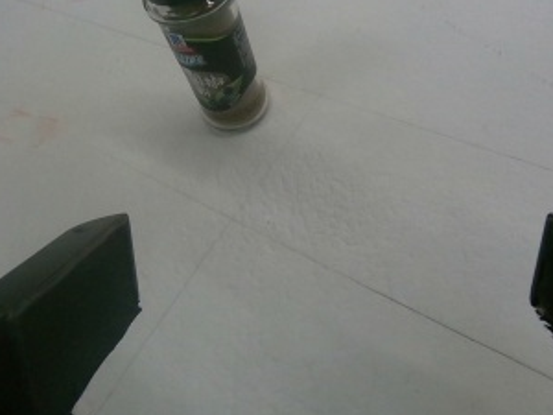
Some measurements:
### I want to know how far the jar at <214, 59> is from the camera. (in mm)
About 187 mm.

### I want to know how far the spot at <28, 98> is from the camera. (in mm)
About 289 mm.

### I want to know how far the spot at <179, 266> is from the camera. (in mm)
About 202 mm.

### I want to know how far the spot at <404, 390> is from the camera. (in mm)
About 156 mm.

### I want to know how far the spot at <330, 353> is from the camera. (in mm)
About 168 mm.

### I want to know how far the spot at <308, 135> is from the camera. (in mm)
About 226 mm.

